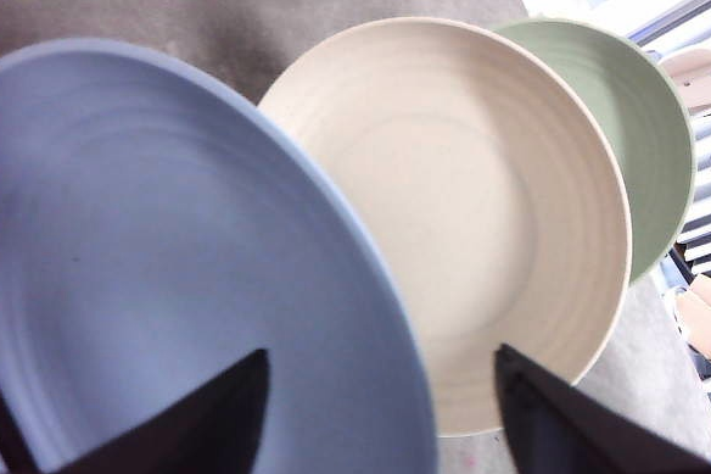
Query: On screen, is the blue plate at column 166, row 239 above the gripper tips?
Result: yes
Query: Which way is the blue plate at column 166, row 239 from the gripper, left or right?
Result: left
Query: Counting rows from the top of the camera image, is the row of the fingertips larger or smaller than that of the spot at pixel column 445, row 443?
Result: smaller
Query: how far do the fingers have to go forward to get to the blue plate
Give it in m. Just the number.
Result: 0.055
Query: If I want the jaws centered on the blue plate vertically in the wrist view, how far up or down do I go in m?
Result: 0.015 up
